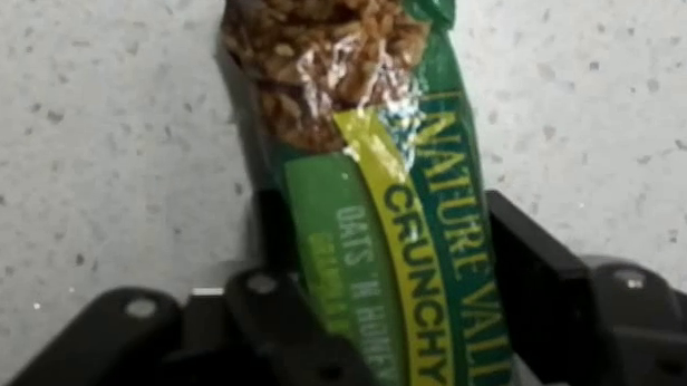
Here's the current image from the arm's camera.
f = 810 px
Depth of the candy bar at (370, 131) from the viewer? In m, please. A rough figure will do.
0.15m
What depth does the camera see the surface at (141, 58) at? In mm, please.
169mm
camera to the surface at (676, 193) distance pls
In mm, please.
181mm
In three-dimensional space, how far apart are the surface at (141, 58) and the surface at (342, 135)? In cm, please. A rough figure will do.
5cm
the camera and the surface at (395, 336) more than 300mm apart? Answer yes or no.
no
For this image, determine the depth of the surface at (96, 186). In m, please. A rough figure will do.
0.17m
